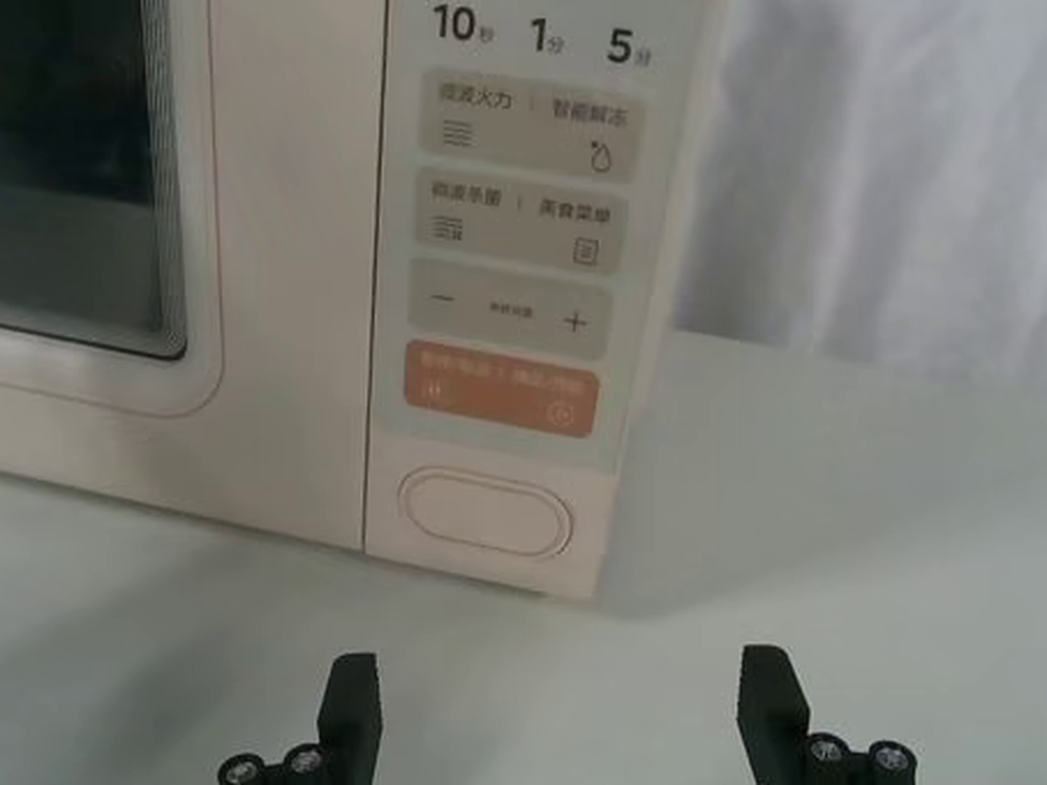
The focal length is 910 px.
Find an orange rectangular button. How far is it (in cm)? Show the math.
Position in the image: (498, 393)
Endpoints: (405, 371), (594, 406)
Size in the image = √((594 − 405)² + (406 − 371)²) = 192 px
Actual size ≈ 5.8 cm
Distance = focal length × actual size ÷ size in the image = 910 × 5.8 ÷ 192 = 27.5 cm
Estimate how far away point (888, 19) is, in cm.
52.8
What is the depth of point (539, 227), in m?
0.250
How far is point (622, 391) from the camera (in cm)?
26.8
